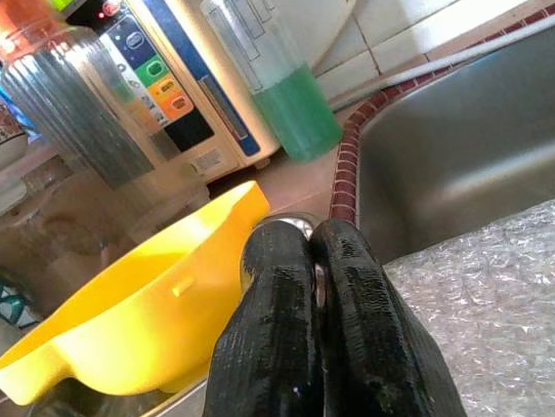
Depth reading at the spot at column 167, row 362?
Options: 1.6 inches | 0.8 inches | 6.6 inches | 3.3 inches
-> 6.6 inches
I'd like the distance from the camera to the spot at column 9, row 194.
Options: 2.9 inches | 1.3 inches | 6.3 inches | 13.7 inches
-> 13.7 inches
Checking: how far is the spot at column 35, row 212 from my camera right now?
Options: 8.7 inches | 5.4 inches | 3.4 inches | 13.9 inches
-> 13.9 inches
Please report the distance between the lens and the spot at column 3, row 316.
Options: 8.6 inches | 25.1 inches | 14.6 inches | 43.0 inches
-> 14.6 inches
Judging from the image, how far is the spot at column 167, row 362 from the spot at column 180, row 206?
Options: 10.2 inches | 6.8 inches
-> 10.2 inches
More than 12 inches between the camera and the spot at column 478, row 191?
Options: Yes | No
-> Yes
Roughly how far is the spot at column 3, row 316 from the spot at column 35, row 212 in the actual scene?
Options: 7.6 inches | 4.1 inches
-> 4.1 inches
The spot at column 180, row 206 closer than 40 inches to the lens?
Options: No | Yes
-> Yes
